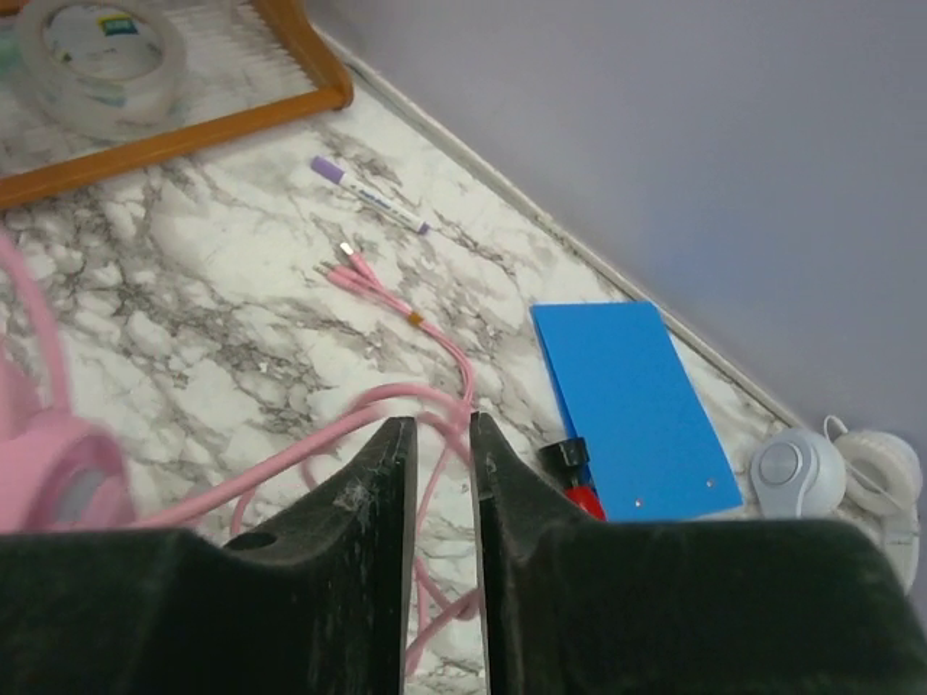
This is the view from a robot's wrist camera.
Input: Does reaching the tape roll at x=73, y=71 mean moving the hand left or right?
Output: Left.
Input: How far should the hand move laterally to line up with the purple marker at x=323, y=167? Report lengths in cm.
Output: Left 12.6 cm.
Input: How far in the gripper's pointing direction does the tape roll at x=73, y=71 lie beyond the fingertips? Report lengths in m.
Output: 0.339 m.
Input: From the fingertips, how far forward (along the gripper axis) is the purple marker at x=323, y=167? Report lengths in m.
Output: 0.391 m.
